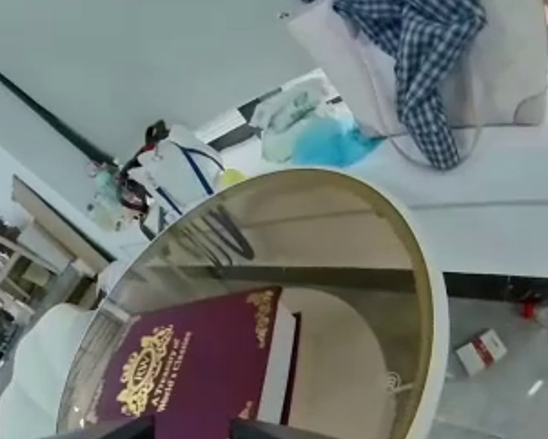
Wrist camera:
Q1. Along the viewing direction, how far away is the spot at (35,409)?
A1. Around 22.7 inches.

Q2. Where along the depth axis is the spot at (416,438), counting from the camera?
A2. Around 5.5 inches.

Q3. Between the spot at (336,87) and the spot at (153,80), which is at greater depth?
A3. The spot at (153,80).

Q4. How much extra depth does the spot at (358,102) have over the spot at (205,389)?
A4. Around 11.6 inches.

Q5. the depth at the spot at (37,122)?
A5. Around 40.9 inches.

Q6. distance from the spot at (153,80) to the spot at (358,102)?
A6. Around 23.7 inches.

